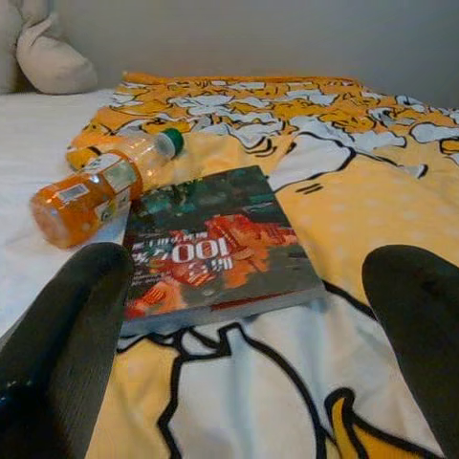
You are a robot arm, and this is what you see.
Query: How broad is the orange bottle?
Result: approx. 0.050m
Query: Estimate how far from the lens the orange bottle is.
Result: approx. 0.316m
Query: Depth estimate for the label near (78, 190), please.
Result: approx. 0.326m
